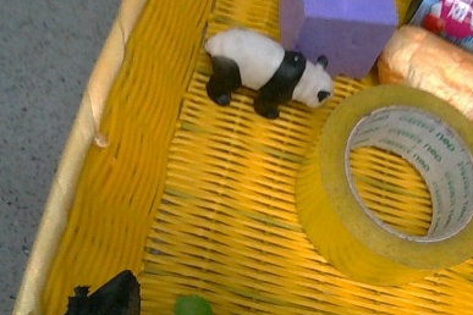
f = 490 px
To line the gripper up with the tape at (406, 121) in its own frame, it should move 0.06 m to the right and 0.04 m down.
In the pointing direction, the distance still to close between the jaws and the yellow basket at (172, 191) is 0.16 m.
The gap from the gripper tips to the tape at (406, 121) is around 0.21 m.
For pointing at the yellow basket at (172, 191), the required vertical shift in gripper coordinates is down.
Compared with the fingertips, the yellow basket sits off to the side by 0.08 m to the left.
